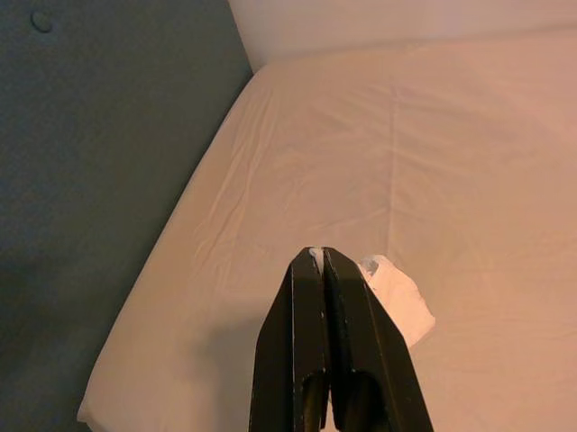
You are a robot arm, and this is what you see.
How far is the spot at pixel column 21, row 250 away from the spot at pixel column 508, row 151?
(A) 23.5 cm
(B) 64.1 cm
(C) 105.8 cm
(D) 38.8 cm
B
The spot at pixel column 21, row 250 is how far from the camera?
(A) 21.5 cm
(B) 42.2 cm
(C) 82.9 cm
B
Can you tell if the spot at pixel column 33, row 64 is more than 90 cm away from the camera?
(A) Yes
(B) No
B
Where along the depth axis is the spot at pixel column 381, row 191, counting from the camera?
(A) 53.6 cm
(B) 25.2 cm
A
